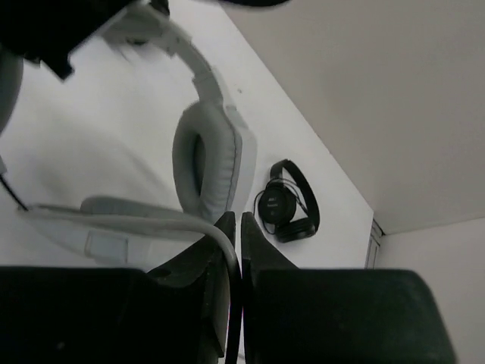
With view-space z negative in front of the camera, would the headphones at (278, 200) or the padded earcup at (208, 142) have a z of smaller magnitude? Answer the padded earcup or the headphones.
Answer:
The padded earcup
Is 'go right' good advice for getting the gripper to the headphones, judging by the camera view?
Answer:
Yes
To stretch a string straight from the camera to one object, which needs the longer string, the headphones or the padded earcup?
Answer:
The headphones
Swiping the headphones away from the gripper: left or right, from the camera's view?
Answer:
Right
